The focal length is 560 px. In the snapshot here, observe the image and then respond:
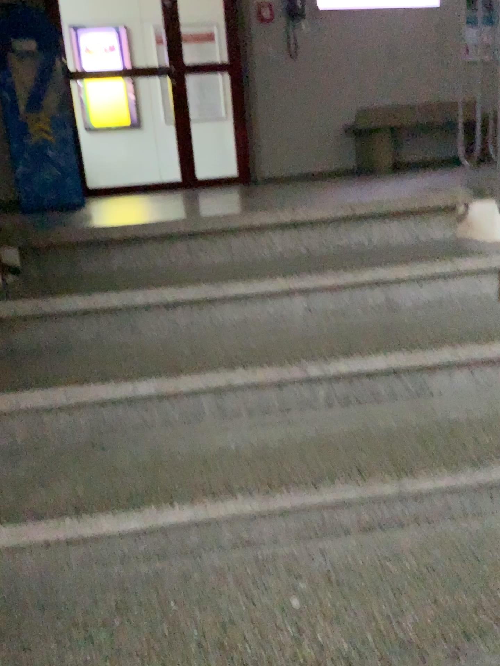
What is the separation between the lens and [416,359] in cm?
145

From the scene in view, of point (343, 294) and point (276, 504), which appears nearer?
point (276, 504)

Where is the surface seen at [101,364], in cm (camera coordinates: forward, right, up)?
(155, -41, -11)

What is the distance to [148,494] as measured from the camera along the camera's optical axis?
1191mm

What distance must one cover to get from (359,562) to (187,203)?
1475 millimetres

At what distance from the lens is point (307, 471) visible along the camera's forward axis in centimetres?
122

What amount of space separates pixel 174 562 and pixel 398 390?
2.30ft

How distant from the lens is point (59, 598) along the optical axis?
112cm

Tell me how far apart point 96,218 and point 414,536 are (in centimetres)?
216

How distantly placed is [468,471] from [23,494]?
38.5 inches

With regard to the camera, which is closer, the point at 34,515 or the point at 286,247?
the point at 34,515

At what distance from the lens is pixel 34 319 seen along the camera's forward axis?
1.73m

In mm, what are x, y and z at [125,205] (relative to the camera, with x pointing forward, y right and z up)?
(2711, -601, 584)

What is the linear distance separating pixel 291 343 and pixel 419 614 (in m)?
0.75

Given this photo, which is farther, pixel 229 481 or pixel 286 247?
pixel 286 247

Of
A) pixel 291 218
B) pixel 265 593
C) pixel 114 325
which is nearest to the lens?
pixel 265 593

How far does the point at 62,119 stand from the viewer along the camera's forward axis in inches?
127

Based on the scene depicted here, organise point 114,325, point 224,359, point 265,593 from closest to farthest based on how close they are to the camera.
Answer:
1. point 265,593
2. point 224,359
3. point 114,325

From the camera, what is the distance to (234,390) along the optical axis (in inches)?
55.9

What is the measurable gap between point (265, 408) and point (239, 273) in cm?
52

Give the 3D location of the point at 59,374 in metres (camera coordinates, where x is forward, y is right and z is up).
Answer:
(1.51, -0.51, -0.13)

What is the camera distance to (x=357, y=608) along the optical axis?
105 centimetres

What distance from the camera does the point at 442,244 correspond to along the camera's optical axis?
182cm
